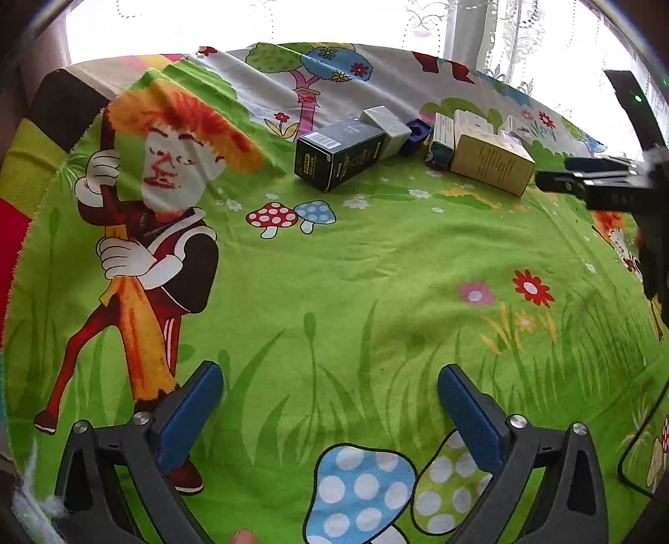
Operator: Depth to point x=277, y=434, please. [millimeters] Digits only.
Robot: 95
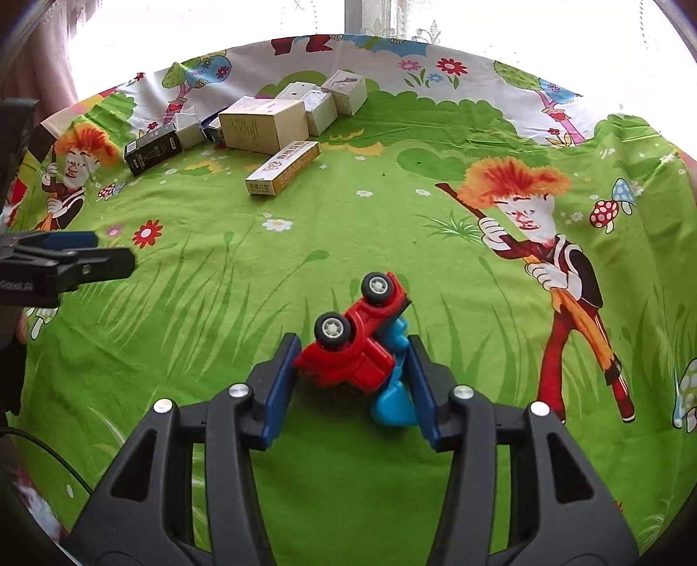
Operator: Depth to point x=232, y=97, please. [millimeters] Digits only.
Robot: 317
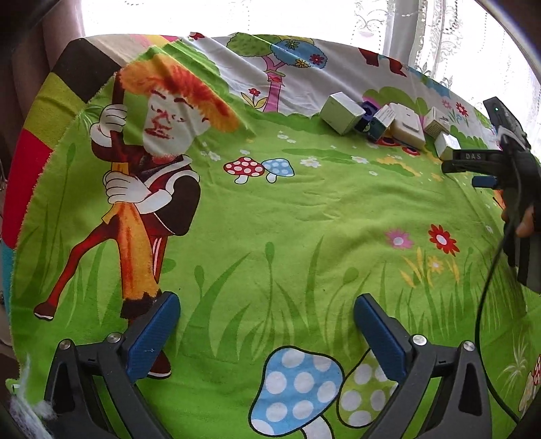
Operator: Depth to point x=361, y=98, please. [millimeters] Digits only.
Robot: 266
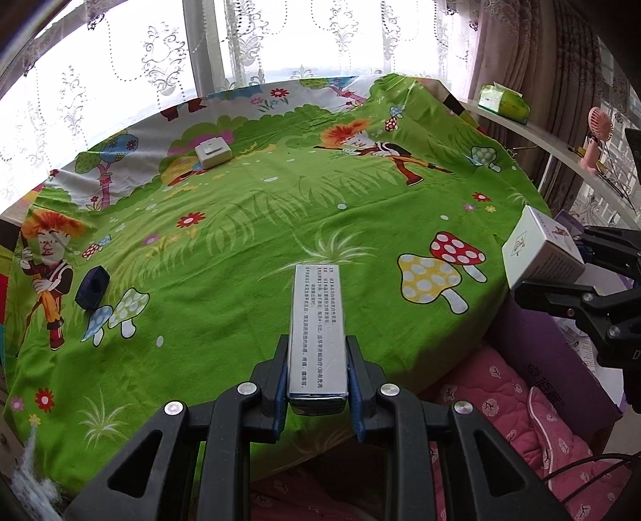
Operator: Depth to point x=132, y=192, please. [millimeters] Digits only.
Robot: 359
